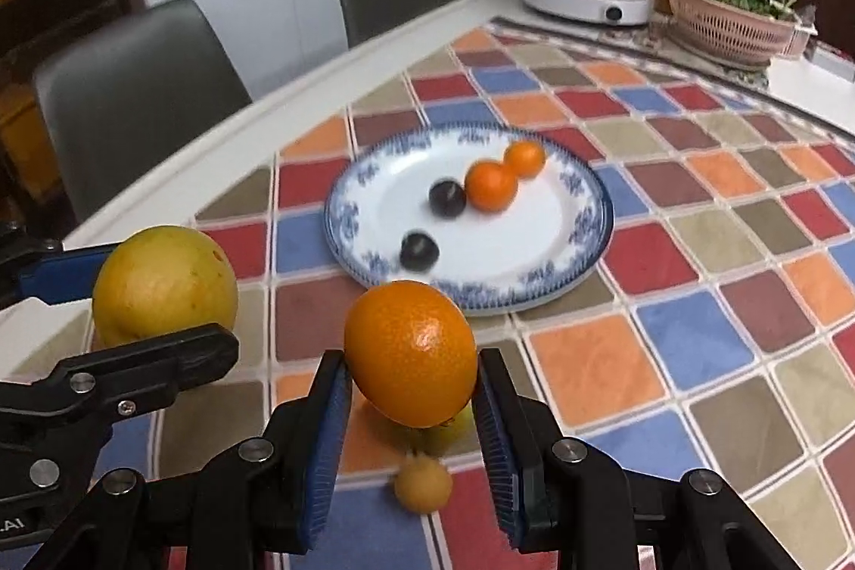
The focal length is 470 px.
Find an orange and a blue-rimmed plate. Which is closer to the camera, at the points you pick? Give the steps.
Orange: pixel (410, 346), depth ≈ 10.1 cm
Blue-rimmed plate: pixel (519, 257), depth ≈ 31.3 cm
Depths: 10.1 < 31.3
Closer: orange
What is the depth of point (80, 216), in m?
0.668
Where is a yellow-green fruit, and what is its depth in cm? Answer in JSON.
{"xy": [170, 278], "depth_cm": 11.6}
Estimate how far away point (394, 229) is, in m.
0.344
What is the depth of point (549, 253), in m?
0.310
